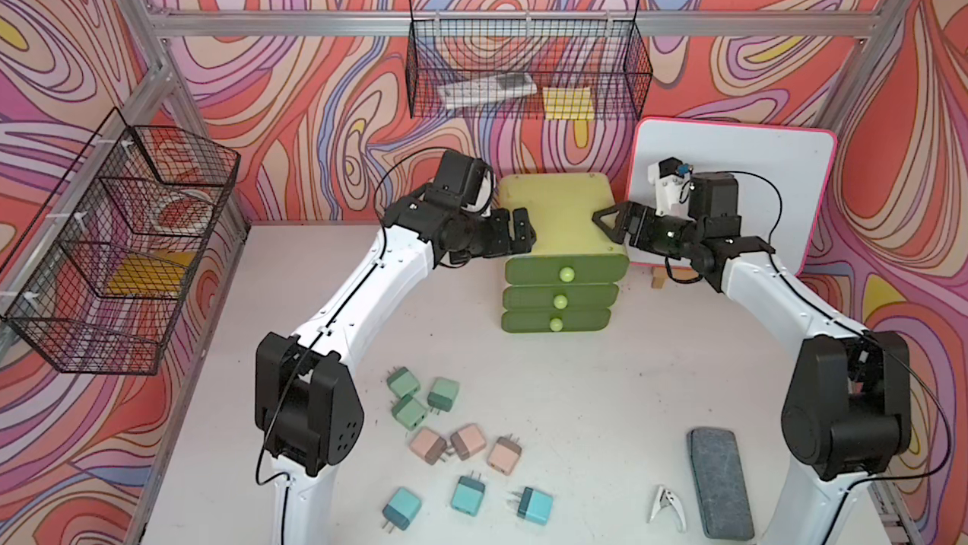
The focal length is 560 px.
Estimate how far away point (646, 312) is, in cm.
108.9
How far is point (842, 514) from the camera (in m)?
0.573
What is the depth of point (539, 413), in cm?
94.5
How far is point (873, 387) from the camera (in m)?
0.552
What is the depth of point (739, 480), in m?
0.850
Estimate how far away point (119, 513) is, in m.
0.860
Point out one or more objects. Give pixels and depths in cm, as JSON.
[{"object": "green plug one", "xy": [402, 381], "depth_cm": 96.1}, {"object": "green plug two", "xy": [443, 390], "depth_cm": 95.5}, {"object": "green plug three", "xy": [407, 410], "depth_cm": 92.3}, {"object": "small white clip", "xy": [664, 496], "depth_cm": 83.9}, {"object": "grey felt eraser", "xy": [725, 503], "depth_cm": 82.3}, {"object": "yellow item in left basket", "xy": [148, 273], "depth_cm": 72.9}]
